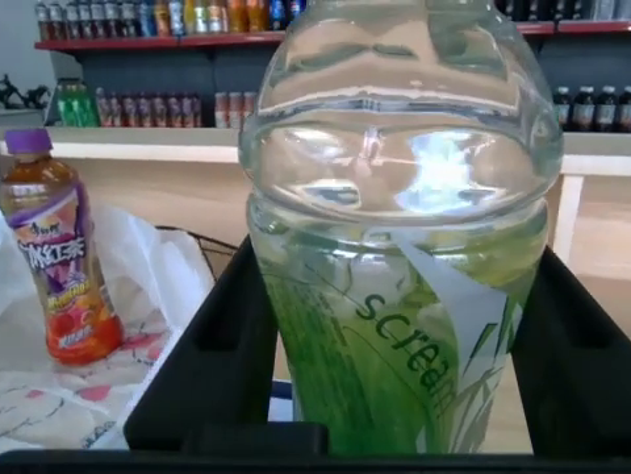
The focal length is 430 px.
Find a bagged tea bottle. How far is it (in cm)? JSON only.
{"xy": [57, 263], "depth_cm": 37.2}
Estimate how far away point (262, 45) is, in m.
1.869
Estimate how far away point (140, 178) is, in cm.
65.6
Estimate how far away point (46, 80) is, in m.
2.906
